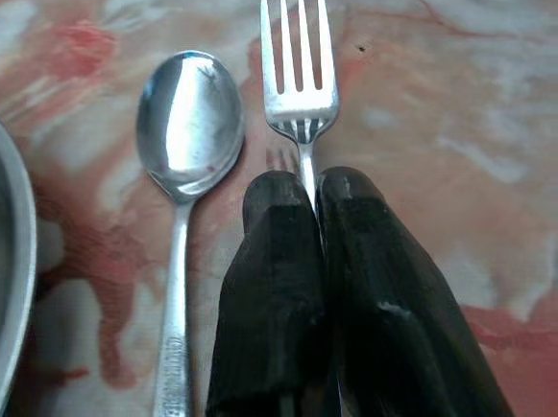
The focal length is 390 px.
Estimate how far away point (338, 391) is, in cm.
7.6
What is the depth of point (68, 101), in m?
0.17
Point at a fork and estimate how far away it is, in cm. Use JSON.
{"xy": [303, 114], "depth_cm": 13.0}
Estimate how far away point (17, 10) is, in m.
0.21
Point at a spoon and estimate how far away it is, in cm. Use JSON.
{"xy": [189, 115], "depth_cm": 13.7}
